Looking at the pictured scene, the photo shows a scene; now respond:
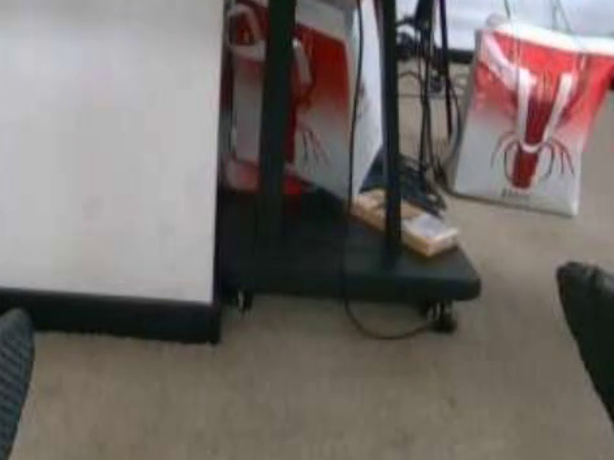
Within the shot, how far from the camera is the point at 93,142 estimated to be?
0.812 meters

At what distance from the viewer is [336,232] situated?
1.069 metres

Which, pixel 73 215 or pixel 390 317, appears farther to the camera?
pixel 390 317

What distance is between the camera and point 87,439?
722 millimetres

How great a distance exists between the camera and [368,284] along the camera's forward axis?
980mm

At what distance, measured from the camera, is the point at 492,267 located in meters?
1.250

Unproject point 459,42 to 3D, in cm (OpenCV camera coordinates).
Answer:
(67.7, -62.2, 292.3)

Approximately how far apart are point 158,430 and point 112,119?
12.00 inches

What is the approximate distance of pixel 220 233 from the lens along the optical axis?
3.321 ft

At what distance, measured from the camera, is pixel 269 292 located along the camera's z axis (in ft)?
3.433

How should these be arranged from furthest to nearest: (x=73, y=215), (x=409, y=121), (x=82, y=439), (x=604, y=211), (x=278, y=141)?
(x=409, y=121) > (x=604, y=211) > (x=278, y=141) > (x=73, y=215) > (x=82, y=439)

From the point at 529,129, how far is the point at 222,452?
0.988m

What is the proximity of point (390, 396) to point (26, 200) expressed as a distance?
0.532 meters

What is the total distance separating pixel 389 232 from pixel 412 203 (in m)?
0.160

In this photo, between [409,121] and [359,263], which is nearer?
[359,263]

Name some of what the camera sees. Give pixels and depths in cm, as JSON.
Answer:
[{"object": "standing red-and-white bag", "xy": [537, 119], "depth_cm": 144.2}, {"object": "black cart", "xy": [342, 259], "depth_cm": 99.9}]

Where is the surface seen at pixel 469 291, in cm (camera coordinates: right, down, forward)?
(25.0, 7.3, 100.4)

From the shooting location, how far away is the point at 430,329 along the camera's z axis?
1.028 metres
